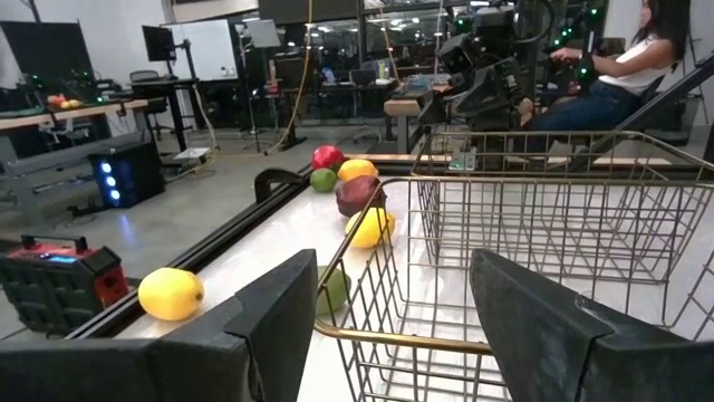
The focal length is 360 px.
100mm wide hole, the lemon located at <170, 288> pass or not
(Y/N)
Y
Compute the depth of the lemon located at <170, 288> in camera coordinates. (Unit: mm)
That's 349mm.
